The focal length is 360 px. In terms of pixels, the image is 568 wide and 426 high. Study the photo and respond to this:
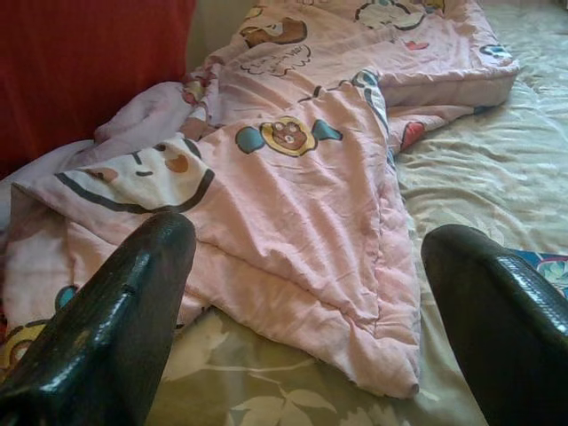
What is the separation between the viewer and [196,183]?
37.2cm

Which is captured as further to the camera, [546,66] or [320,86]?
[546,66]

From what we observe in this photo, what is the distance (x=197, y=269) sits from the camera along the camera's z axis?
328mm

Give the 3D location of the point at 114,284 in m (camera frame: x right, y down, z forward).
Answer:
(-0.031, 0.013, 0.065)

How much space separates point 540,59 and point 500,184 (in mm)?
514

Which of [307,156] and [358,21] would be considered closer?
[307,156]

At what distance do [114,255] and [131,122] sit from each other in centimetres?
43.3

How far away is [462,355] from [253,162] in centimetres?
34.9

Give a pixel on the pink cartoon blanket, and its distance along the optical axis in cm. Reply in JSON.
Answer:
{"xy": [311, 177], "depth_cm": 41.4}

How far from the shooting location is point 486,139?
0.557 meters

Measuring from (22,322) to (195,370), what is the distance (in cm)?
13.5

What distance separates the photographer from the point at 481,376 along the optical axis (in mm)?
76

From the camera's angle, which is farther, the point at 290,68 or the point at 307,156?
the point at 290,68

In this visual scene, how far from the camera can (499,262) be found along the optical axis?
0.070m

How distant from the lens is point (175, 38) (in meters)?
0.597

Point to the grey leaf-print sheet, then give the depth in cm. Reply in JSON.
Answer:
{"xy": [267, 404], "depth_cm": 29.6}

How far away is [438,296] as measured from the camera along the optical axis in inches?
3.70

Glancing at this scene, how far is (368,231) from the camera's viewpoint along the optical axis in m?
0.373

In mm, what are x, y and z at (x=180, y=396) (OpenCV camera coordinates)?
(-88, 155, 303)
